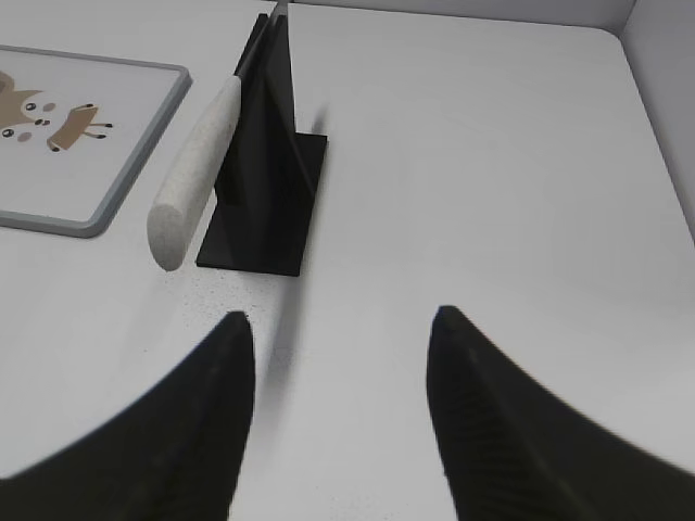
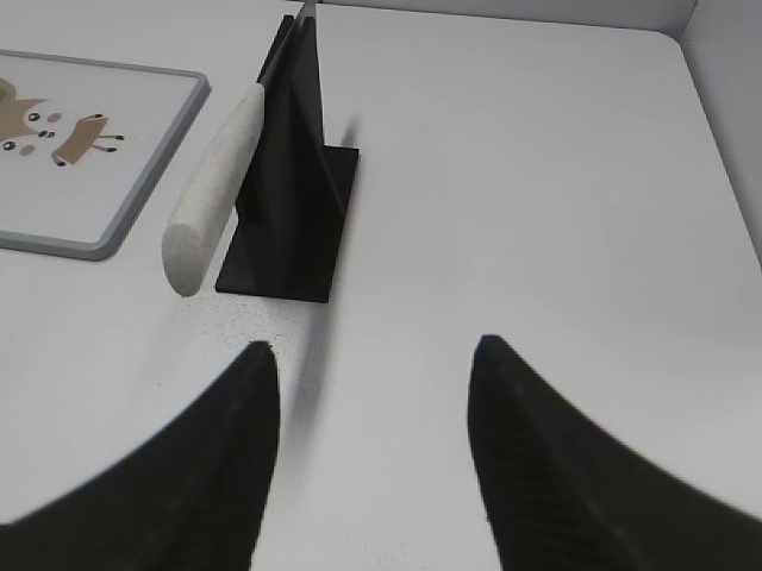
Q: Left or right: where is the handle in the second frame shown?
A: left
